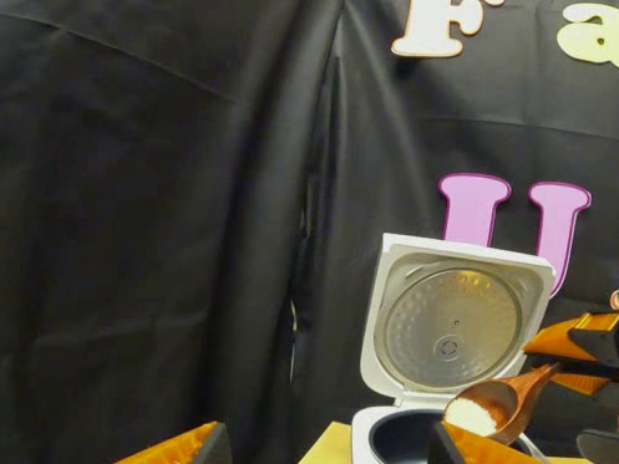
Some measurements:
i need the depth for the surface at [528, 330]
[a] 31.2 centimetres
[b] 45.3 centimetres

[b]

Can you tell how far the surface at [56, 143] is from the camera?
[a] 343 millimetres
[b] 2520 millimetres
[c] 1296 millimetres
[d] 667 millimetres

[a]

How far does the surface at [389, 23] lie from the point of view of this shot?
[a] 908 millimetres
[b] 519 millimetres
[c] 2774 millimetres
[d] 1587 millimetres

[a]

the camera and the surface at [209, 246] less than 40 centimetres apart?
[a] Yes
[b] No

[b]

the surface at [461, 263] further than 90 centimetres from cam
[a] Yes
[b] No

[b]

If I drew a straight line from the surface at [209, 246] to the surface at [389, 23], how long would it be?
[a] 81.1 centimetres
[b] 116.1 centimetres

[a]

